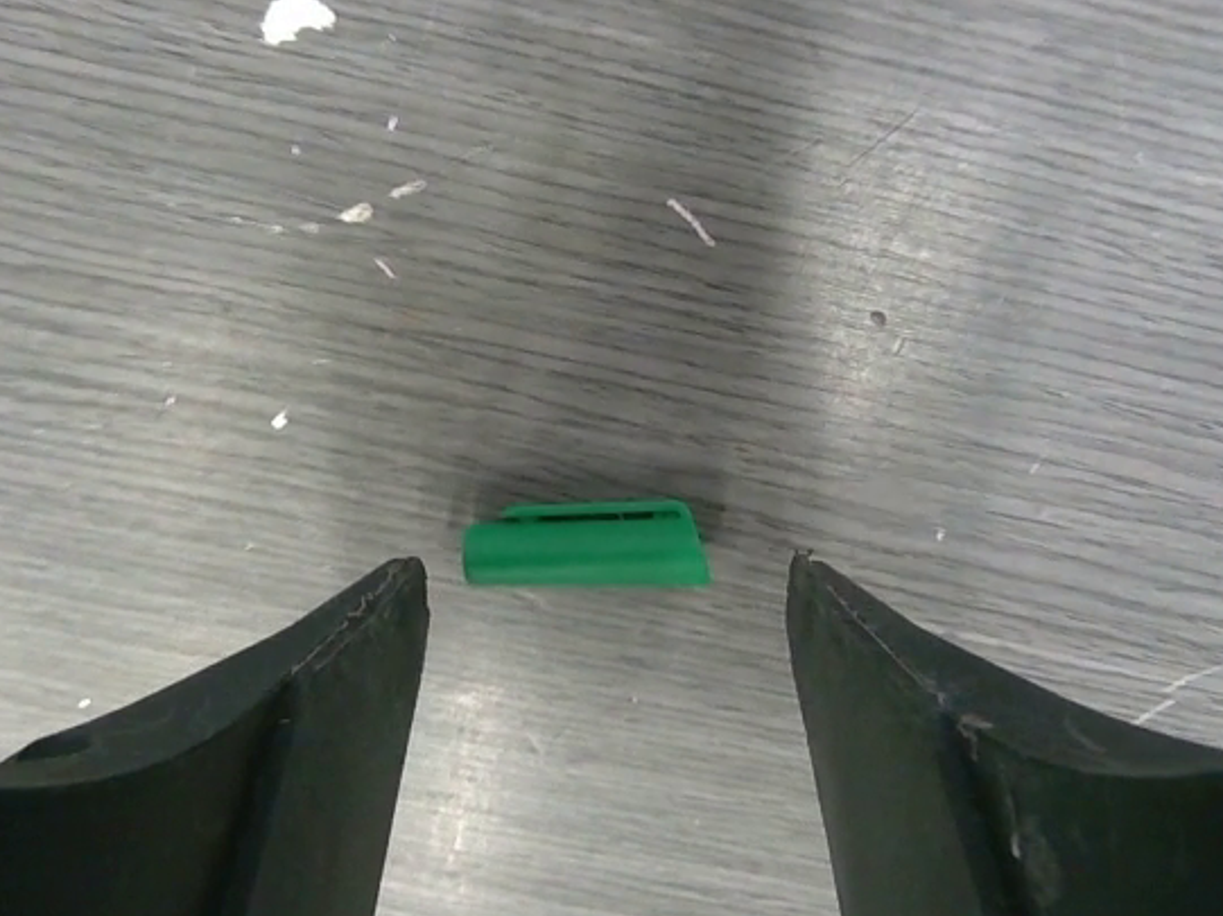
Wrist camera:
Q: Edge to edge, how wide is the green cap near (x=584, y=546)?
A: 0.6 inches
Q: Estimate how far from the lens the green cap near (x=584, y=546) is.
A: 5.8 inches
